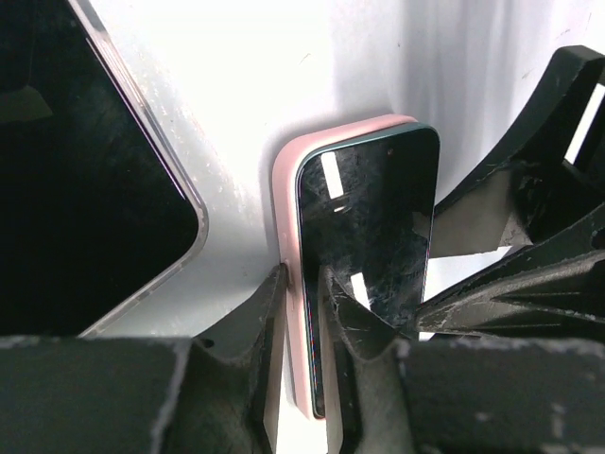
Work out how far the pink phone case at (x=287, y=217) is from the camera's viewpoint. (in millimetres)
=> 135 mm.
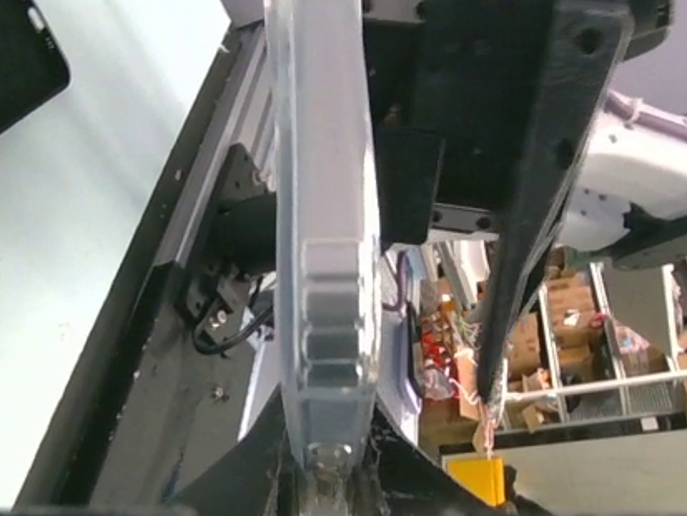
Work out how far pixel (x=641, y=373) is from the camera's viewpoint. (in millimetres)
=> 4325 mm.
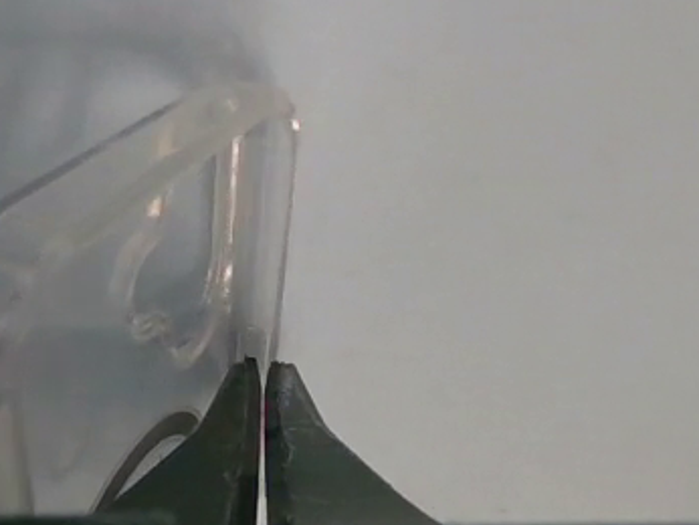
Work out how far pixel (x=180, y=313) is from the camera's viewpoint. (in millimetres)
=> 141 mm.
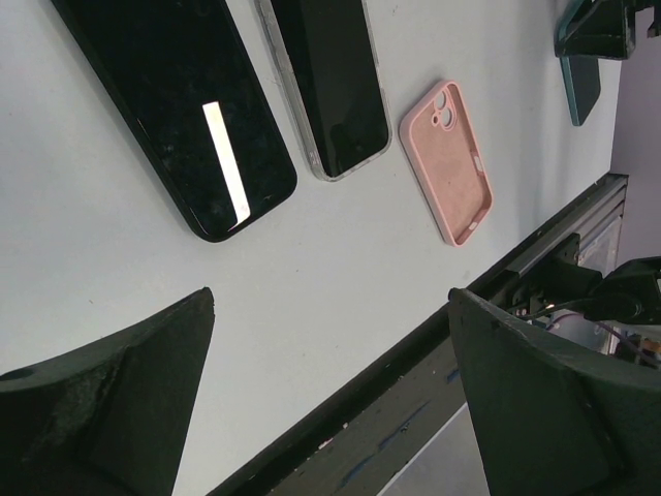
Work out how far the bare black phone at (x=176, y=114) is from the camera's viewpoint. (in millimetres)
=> 209 mm.
